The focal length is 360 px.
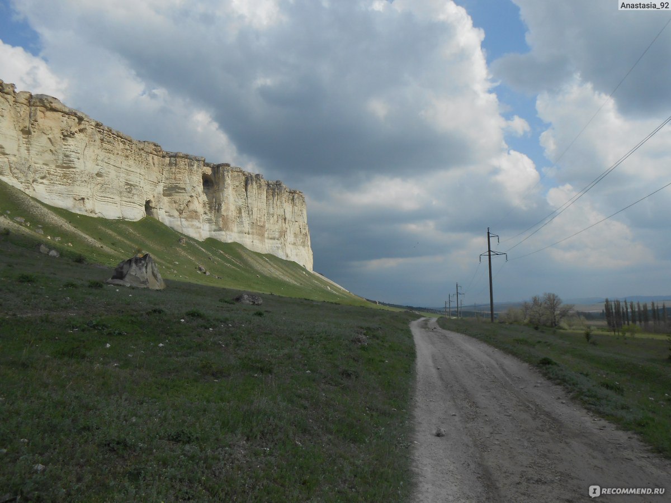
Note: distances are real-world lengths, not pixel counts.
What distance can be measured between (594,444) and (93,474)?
1127 cm

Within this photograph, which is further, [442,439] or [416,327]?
[416,327]

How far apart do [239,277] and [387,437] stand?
7350cm

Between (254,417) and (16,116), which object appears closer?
(254,417)

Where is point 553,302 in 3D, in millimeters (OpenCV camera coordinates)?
(41547, 9735, 68125)

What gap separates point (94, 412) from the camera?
7109 millimetres

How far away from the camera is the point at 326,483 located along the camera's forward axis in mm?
6938

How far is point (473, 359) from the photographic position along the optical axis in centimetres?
2131

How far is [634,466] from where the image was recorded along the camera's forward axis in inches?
319

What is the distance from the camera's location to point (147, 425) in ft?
23.2

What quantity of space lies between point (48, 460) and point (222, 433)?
2999mm

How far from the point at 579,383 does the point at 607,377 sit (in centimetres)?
427

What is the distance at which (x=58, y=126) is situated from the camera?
64125 mm

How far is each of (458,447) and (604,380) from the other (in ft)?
34.5

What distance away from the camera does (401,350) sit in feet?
75.5

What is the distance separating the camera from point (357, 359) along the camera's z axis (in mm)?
17203

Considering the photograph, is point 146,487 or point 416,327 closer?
point 146,487

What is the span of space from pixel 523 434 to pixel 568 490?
3116mm

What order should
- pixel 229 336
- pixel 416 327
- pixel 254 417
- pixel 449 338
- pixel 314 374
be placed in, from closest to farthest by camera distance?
pixel 254 417 < pixel 314 374 < pixel 229 336 < pixel 449 338 < pixel 416 327

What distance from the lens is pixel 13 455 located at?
17.1ft

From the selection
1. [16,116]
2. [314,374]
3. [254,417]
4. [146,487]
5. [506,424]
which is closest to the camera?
[146,487]

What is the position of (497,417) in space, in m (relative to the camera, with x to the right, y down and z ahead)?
(5.34, 5.47, 11.81)

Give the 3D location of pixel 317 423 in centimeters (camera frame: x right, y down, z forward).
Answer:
(-47, 455, 947)
